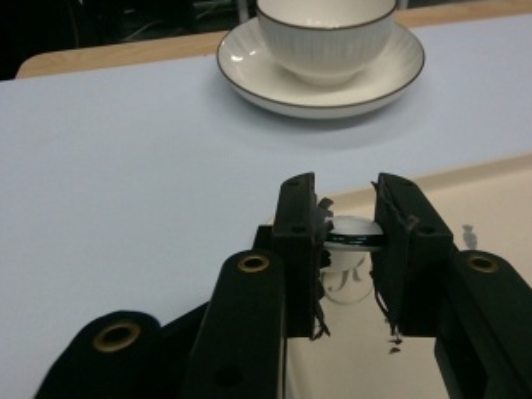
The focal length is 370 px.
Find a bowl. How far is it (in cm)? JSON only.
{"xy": [322, 33], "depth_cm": 26.2}
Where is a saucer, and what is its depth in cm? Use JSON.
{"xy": [262, 81], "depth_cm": 33.2}
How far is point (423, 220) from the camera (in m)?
0.08
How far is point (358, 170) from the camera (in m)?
0.27
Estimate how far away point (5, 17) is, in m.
1.11
